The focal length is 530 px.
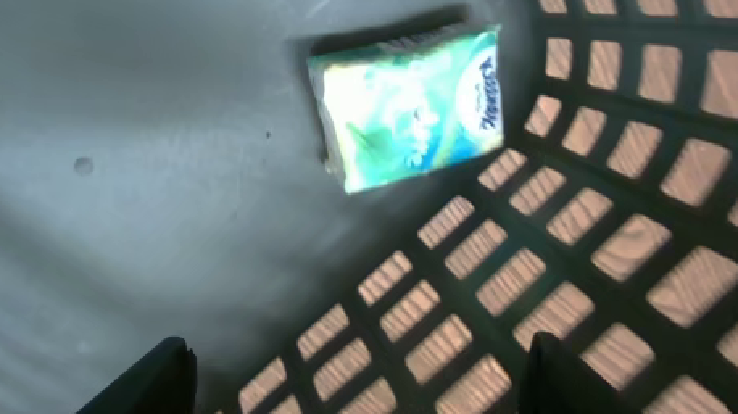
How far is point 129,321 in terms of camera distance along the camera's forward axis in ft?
0.745

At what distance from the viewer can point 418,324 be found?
20.4 centimetres

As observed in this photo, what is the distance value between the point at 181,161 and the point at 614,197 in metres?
0.164

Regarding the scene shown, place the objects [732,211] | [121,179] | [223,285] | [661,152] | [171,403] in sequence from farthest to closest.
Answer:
[223,285], [121,179], [661,152], [732,211], [171,403]

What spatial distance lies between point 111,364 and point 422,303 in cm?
14.2

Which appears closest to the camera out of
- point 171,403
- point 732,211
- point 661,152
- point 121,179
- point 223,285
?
point 171,403

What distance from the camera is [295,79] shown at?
0.208 metres

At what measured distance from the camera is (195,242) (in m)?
0.222

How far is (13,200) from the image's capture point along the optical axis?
19.2 centimetres

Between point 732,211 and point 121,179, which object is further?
point 121,179

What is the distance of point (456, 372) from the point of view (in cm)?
18.2

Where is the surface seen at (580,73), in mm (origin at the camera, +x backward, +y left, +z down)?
(-207, -83, -53)

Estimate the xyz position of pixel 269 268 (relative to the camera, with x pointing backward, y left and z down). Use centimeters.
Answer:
(-23.8, 4.5, 2.8)

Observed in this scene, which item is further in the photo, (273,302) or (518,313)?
(273,302)

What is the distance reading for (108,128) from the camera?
193mm

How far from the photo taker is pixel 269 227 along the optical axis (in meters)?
0.230

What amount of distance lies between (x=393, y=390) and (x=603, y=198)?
10.2 centimetres

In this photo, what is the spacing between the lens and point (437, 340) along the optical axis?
0.638 ft

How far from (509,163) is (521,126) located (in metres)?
0.019

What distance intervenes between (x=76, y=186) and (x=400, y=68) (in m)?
0.133

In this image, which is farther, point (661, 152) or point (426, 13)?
point (426, 13)

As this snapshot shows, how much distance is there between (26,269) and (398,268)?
0.500ft

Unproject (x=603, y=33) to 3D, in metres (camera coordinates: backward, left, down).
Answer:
(-0.191, -0.085, -0.063)
